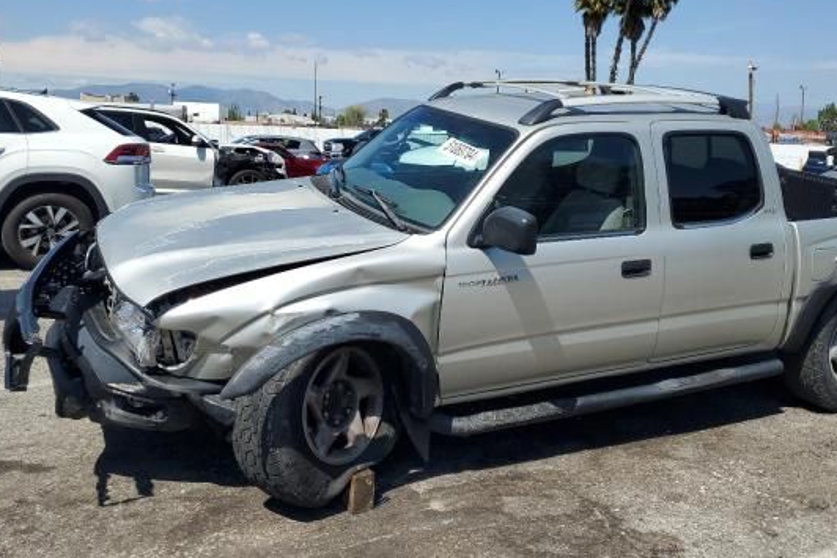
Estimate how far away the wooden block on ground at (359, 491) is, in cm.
367.8
